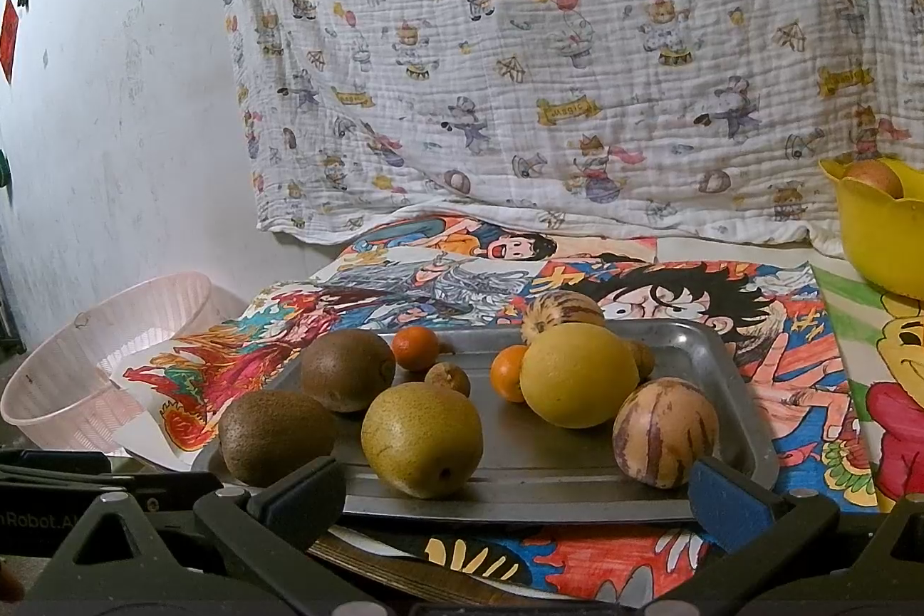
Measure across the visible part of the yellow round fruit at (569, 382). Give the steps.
Real span ≈ 5.7 cm
Edges: (544, 419), (608, 330)
Apparent span = √((608 − 544)² + (419 − 330)²) = 110 px
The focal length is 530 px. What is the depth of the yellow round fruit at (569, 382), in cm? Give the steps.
Distance from the camera = focal length × real span / apparent span = 530 × 5.7 / 110 = 27.5 cm
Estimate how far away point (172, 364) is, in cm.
36.6
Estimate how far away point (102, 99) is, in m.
0.957
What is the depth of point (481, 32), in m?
0.552
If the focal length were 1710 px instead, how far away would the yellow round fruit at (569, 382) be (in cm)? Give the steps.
Distance from the camera = focal length × real span / apparent span = 1710 × 5.7 / 110 = 88.6 cm
